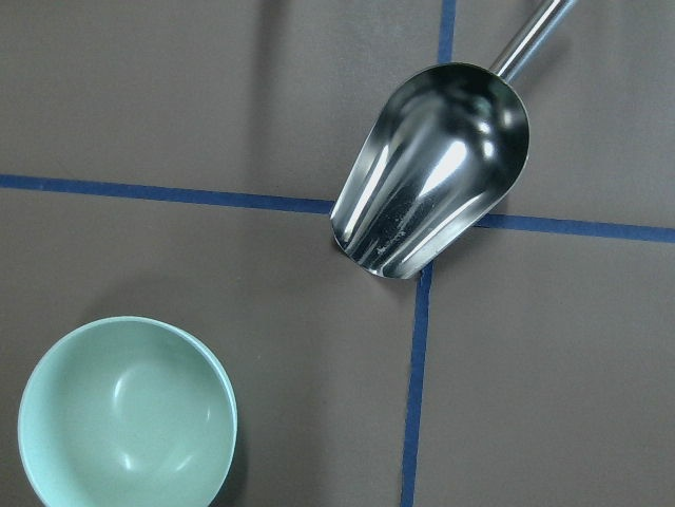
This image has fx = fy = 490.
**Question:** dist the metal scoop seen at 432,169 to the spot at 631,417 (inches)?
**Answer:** around 8.6 inches

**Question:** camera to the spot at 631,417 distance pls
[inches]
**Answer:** around 13.2 inches

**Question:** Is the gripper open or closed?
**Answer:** It can't be told, because the gripper's fingers aren't in view.

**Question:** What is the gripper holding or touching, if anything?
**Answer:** Nothing that can be seen

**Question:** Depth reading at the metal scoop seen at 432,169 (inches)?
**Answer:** around 12.8 inches

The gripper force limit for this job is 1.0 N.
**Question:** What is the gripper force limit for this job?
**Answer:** The gripper force limit is 1.0 N.

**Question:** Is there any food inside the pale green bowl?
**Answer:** No, the bowl looks empty.

